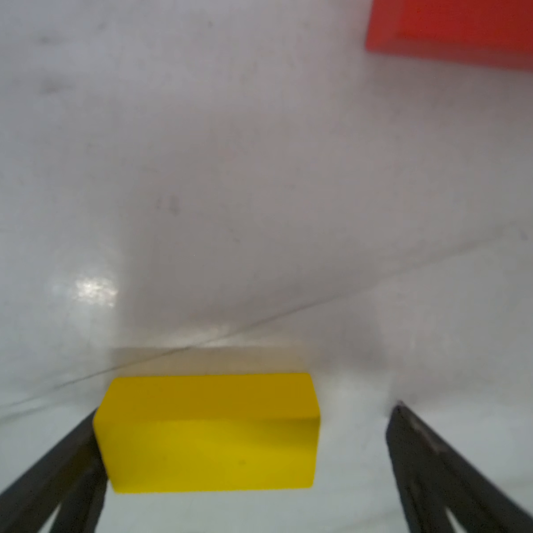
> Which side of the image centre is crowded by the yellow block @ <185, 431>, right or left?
Left
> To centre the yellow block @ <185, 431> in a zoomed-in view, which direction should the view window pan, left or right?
Left
